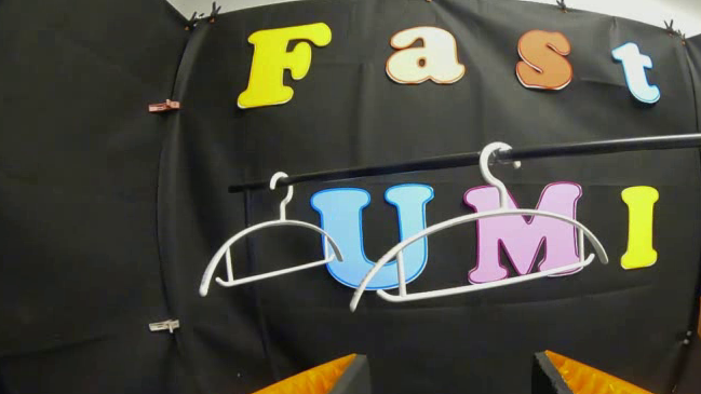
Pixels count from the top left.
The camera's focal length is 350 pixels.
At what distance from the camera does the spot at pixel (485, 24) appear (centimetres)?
101
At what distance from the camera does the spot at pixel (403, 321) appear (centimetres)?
86
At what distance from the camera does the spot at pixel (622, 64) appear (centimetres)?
85
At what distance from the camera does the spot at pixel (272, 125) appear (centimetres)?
103
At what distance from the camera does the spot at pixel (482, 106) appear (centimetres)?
95
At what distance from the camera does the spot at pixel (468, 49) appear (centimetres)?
100
